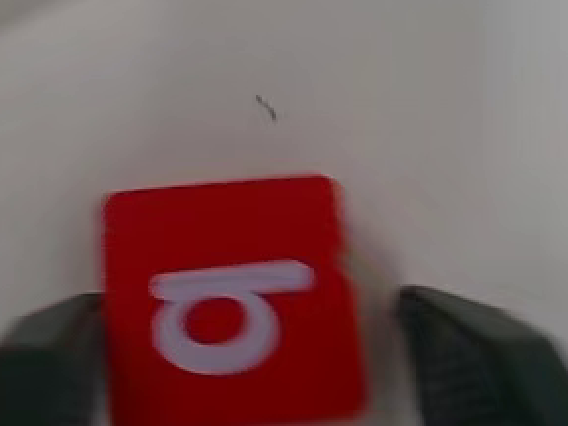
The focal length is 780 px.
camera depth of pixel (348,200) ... 11 cm.
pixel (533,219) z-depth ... 11 cm.
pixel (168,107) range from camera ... 11 cm.
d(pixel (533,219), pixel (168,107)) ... 5 cm.
